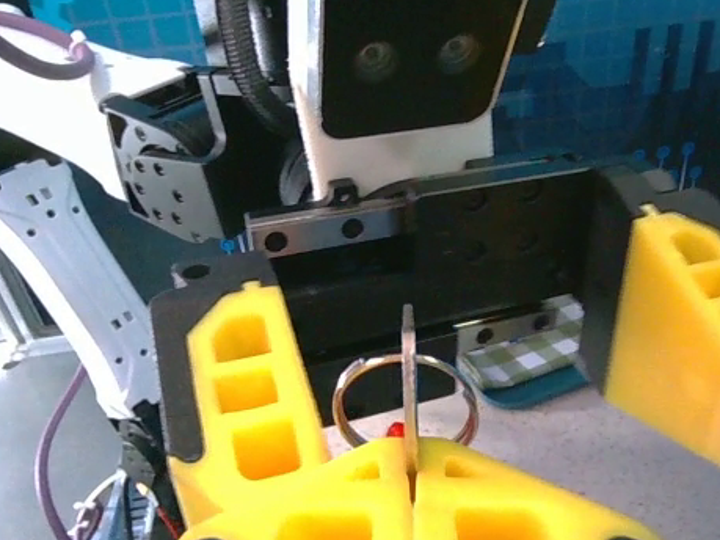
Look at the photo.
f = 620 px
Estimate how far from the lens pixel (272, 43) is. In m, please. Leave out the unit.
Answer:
0.190
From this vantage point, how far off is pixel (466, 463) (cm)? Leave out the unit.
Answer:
8.2
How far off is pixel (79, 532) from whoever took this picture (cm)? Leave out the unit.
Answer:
56.6
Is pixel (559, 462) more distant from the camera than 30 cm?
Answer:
yes
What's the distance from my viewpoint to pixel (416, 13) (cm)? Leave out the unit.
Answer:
11.6
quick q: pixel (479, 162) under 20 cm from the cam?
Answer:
yes
